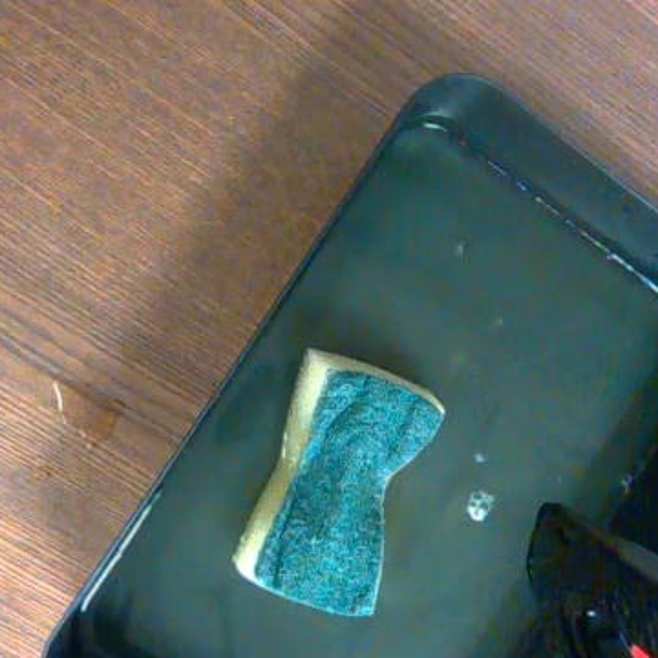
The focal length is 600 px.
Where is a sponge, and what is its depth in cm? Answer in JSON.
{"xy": [346, 479], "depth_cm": 21.9}
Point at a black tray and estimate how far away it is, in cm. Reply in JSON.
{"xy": [532, 275], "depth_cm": 25.3}
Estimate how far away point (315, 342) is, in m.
0.244
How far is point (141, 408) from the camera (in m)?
0.242
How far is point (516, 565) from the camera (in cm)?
25.7
